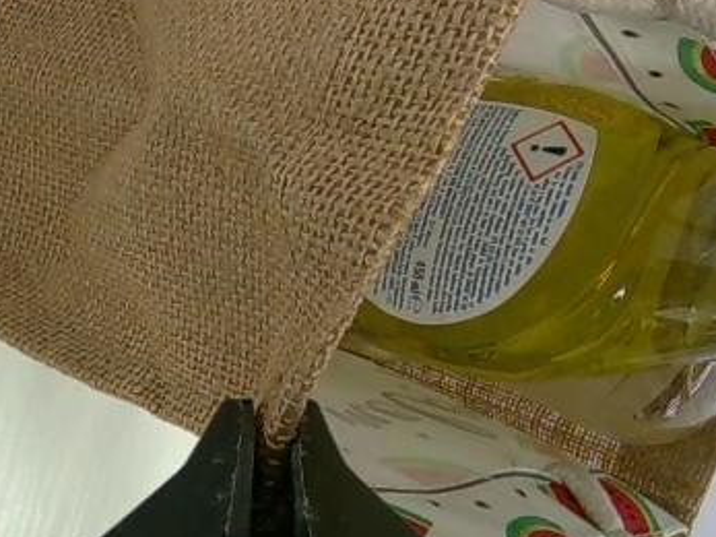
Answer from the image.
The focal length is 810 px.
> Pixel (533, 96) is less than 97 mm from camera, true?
no
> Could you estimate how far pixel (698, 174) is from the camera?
237 mm
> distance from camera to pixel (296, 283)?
133 mm
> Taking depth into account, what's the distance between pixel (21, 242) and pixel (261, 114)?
91 mm
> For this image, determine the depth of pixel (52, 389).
248 mm
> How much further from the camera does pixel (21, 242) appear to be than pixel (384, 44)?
68 mm
